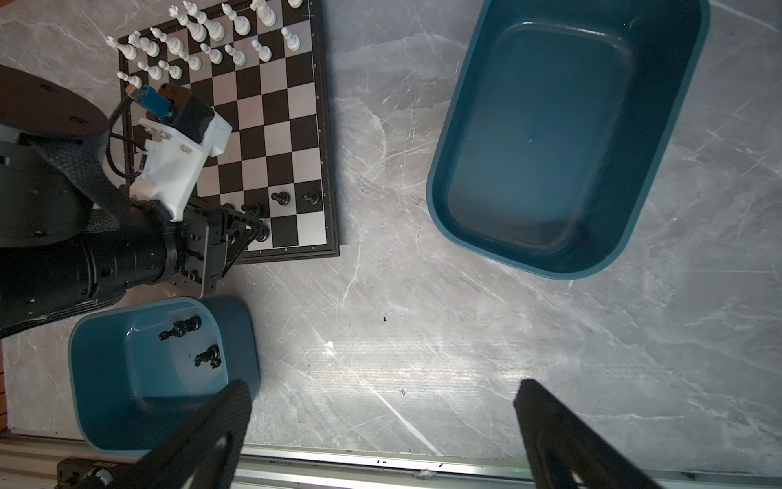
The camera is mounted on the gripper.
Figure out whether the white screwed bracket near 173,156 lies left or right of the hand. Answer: left
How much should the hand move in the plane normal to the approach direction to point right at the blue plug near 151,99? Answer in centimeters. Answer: left: 15.8, up: 8.2
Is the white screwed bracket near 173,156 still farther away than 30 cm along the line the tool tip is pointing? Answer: no
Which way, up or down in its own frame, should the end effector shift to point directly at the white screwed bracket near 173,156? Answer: up
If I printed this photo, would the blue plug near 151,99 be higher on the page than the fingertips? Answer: yes
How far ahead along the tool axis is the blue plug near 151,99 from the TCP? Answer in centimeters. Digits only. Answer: 15.1
